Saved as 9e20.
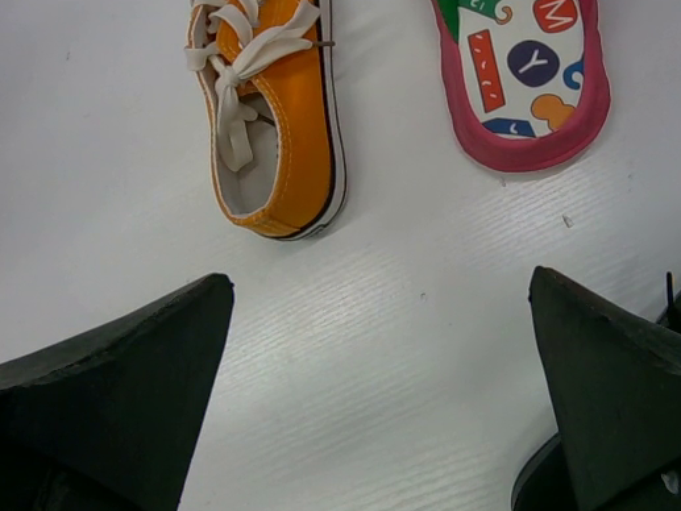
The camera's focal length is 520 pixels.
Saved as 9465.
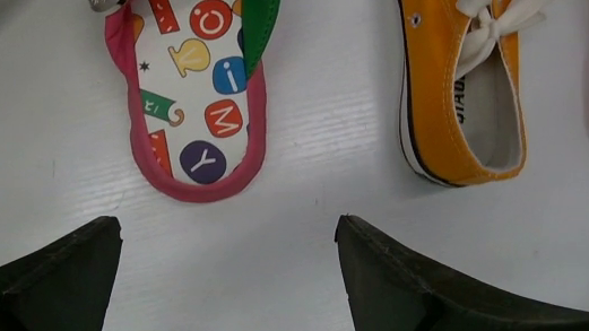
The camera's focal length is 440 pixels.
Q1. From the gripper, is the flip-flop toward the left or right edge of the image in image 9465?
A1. left

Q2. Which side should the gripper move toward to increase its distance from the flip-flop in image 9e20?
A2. left

